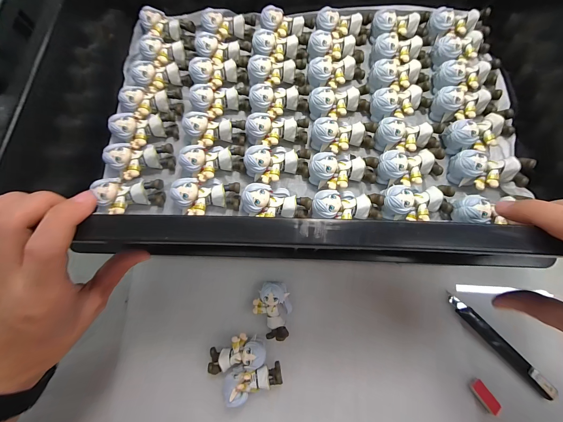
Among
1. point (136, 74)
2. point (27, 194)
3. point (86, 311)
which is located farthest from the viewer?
point (136, 74)

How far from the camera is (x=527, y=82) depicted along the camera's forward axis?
248 mm

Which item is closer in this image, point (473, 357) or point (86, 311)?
point (86, 311)

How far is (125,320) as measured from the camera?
0.978ft

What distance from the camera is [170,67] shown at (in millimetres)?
262

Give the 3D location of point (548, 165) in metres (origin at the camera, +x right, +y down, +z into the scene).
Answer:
(0.244, -0.042, 0.219)

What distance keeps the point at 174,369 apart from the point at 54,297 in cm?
20.8

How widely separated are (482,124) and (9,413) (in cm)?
43.7

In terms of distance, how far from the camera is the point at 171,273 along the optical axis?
12.38 inches

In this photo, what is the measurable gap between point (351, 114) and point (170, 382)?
37.9cm

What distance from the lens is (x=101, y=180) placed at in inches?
8.65

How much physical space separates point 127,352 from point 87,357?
1.68 inches

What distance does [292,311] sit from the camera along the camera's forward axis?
0.971 feet

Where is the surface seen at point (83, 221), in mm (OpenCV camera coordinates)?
(-119, 6, 144)

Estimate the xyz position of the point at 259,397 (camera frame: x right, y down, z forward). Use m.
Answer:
(-0.024, 0.210, 0.270)

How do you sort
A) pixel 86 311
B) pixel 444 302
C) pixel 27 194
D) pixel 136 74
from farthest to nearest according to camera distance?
pixel 444 302
pixel 136 74
pixel 86 311
pixel 27 194

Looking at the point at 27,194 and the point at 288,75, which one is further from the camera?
the point at 288,75

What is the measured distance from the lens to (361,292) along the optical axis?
305mm

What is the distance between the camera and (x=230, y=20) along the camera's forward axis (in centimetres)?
27.7

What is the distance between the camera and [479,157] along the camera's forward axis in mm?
216

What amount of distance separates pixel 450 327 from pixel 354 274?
0.12 m

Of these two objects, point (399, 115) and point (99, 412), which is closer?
point (399, 115)

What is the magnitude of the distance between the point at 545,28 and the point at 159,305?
55.6 centimetres
